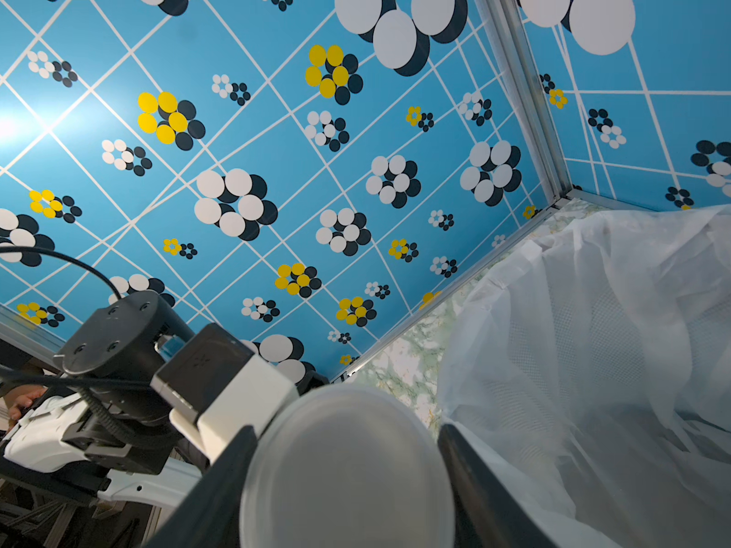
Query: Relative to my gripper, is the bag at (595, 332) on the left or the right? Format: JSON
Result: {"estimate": "right"}
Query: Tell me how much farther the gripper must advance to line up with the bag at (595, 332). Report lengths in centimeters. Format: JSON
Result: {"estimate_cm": 17.7}
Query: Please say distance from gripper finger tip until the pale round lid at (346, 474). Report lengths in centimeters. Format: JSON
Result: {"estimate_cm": 1.7}
